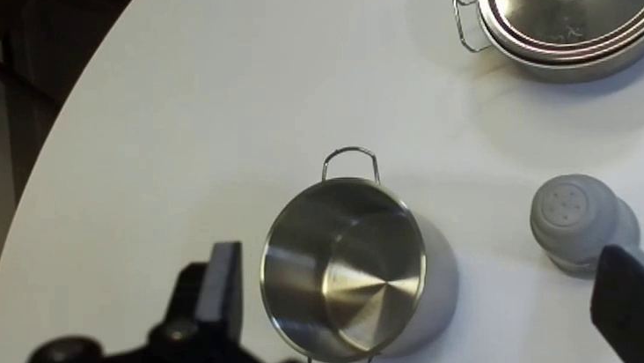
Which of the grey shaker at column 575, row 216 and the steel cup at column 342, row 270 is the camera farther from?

steel cup

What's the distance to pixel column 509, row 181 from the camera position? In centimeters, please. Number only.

38.1

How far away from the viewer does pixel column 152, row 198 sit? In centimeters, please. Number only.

53.0

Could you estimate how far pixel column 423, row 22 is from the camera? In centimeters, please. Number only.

44.1

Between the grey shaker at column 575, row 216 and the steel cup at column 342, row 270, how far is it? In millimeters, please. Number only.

157

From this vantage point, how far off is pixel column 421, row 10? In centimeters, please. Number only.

44.4

